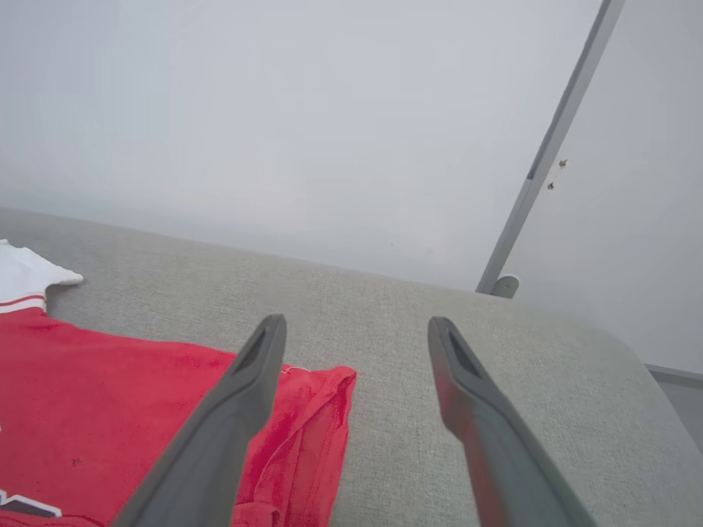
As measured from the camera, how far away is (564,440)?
0.936ft

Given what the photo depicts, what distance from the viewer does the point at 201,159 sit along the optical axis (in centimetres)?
56.3

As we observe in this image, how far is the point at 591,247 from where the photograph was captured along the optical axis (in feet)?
2.171

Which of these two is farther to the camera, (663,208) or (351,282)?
(663,208)

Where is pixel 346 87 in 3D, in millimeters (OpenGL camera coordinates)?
(-6, 237, -485)

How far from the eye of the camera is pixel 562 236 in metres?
0.655

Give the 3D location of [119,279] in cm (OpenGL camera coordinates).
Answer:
(-23.7, -1.7, -36.7)

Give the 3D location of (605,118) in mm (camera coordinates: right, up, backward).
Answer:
(387, 220, -540)

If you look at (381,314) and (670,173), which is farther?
(670,173)

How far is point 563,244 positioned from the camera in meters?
0.663

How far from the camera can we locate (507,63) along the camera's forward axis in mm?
452

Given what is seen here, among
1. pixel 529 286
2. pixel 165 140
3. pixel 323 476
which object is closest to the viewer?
pixel 323 476

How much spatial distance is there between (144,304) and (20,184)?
1.666ft

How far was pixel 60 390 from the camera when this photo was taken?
25.7 centimetres

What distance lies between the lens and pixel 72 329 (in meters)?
0.297

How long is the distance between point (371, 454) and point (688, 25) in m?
0.668

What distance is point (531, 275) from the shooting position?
2.322 ft

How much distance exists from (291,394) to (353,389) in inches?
2.14

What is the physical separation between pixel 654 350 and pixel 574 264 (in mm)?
328

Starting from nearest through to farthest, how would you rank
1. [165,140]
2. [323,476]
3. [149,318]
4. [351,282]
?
[323,476] < [149,318] < [351,282] < [165,140]

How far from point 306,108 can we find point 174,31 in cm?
19.5

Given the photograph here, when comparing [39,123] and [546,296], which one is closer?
[39,123]

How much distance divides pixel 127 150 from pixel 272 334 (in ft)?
2.005
